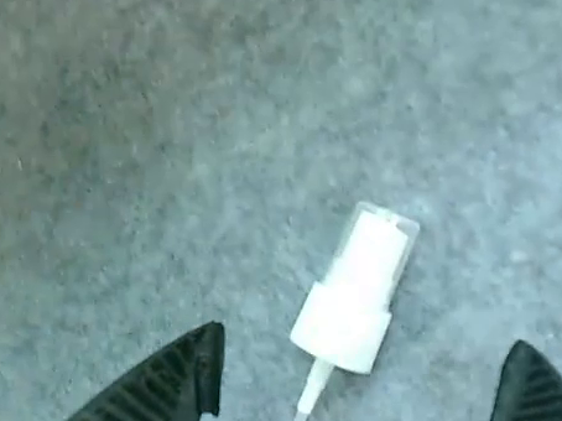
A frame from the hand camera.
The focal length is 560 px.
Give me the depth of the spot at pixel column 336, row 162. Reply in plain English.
Measured from the camera, the spot at pixel column 336, row 162 is 16 centimetres away.
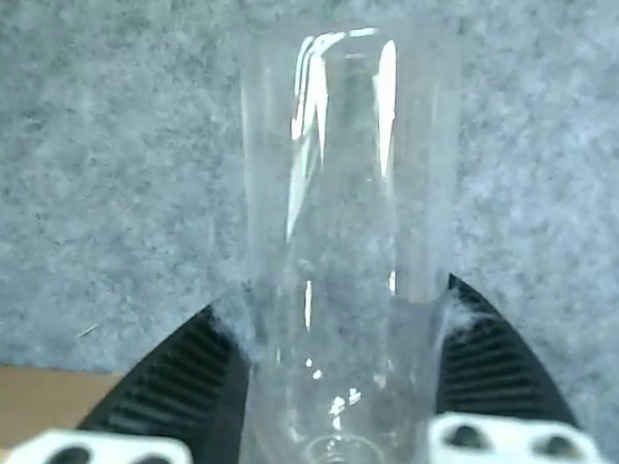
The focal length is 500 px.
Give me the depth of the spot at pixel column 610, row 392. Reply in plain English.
Measured from the camera, the spot at pixel column 610, row 392 is 13 centimetres away.
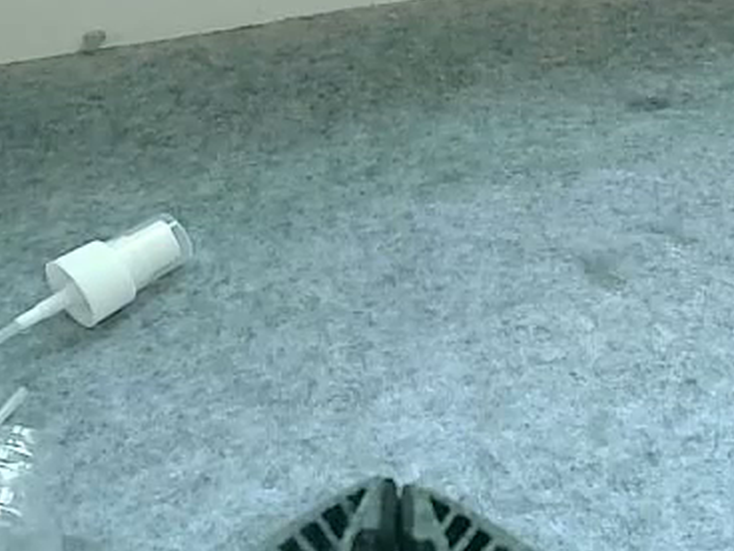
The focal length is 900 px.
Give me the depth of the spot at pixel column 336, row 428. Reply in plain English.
Measured from the camera, the spot at pixel column 336, row 428 is 25 centimetres away.
